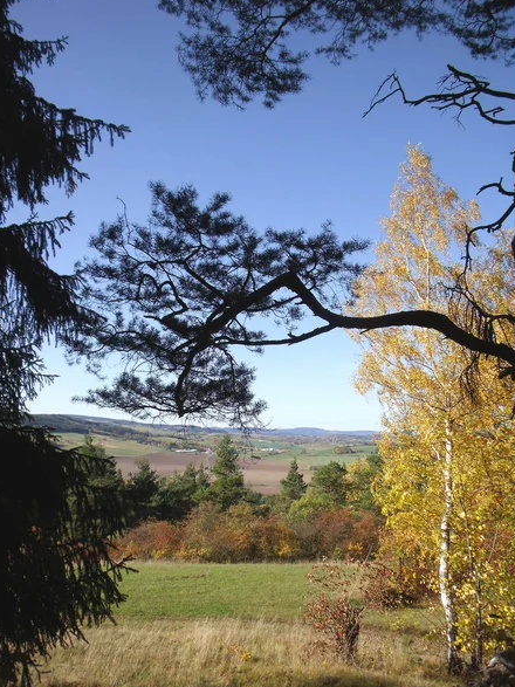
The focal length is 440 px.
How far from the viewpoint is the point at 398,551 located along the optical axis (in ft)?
31.2

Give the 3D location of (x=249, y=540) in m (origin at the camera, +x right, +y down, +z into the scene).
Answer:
(-0.42, 11.00, 24.31)

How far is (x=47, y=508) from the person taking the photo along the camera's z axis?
2989 millimetres

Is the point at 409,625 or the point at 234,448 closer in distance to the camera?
the point at 234,448

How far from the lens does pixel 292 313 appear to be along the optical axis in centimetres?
407

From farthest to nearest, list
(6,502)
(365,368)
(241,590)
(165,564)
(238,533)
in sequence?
1. (238,533)
2. (165,564)
3. (241,590)
4. (365,368)
5. (6,502)

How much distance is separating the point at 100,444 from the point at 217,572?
27.3 ft

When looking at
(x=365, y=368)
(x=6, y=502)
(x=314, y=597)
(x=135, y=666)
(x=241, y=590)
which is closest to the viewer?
(x=6, y=502)

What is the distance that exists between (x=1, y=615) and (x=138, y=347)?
2.04m

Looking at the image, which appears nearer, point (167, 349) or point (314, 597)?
point (167, 349)

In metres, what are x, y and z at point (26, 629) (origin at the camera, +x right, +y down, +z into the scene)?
(-1.53, 1.89, 2.87)

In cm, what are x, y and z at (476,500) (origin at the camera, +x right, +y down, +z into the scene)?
(325, 232, 644)

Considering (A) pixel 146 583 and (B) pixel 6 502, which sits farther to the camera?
(A) pixel 146 583

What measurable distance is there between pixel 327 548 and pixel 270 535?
3292mm

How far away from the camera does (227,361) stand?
407 centimetres

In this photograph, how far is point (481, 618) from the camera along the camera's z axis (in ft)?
19.3

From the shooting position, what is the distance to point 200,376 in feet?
13.1

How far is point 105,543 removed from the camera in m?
3.56

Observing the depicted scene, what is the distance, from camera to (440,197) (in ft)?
28.5

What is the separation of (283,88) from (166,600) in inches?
552

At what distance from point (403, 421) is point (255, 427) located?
4779 millimetres

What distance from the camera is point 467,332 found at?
2758mm

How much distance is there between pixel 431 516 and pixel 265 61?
671 centimetres
